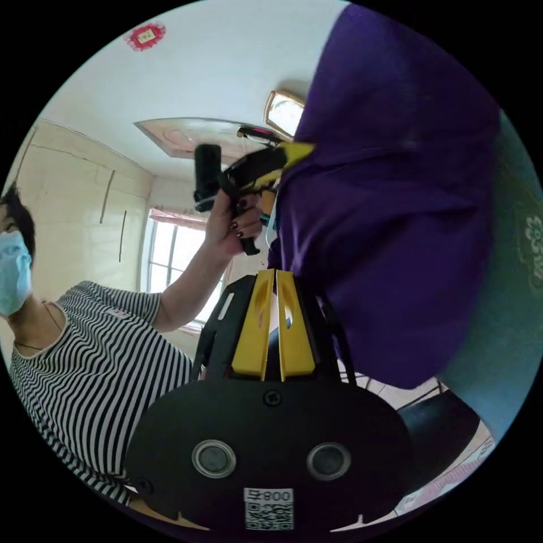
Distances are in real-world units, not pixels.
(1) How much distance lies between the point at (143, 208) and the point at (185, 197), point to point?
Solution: 1.0 m or so.
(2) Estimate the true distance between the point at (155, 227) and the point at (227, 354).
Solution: Looks like 4.4 m.
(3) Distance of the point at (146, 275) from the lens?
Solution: I'd estimate 3.3 m.
